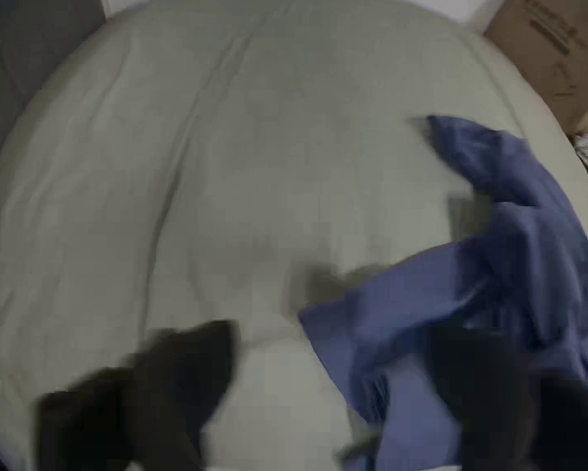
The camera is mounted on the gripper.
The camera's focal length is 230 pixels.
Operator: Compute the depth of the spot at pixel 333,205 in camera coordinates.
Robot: I'd say 17.1 centimetres.
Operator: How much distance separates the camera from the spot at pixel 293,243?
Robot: It's 16.0 centimetres away.
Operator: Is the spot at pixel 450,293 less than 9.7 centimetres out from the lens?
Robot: No.
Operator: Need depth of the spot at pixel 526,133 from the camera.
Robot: I'd say 23.1 centimetres.
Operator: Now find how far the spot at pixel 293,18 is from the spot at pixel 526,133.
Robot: Roughly 45.4 centimetres.
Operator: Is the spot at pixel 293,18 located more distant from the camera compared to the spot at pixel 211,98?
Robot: Yes.
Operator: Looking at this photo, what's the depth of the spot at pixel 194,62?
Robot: Estimated at 23.3 centimetres.
